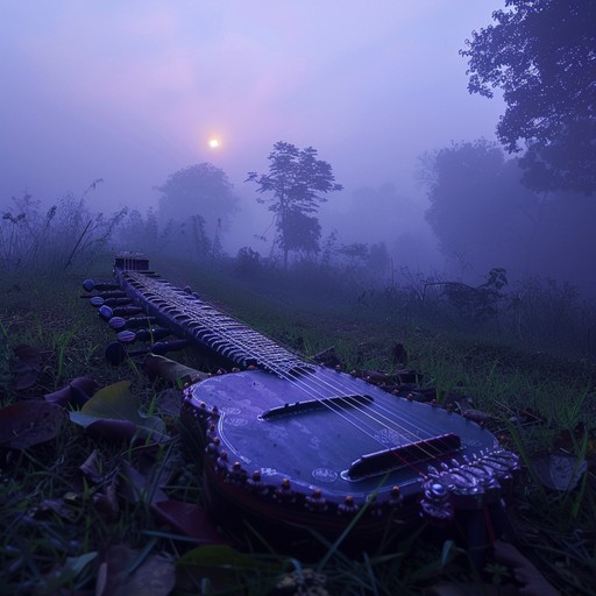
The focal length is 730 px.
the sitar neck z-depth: 4.8 ft
